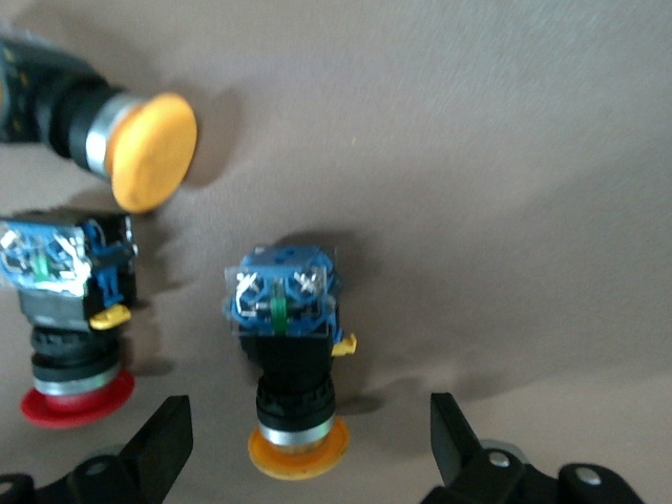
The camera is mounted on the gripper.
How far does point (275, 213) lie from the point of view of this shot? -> Around 5.9 inches
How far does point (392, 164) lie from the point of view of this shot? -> Around 5.5 inches
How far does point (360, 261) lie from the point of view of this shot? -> Around 6.0 inches
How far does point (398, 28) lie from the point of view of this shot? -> Around 5.0 inches
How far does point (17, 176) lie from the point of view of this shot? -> Around 6.3 inches
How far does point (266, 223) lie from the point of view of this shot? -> Around 6.0 inches
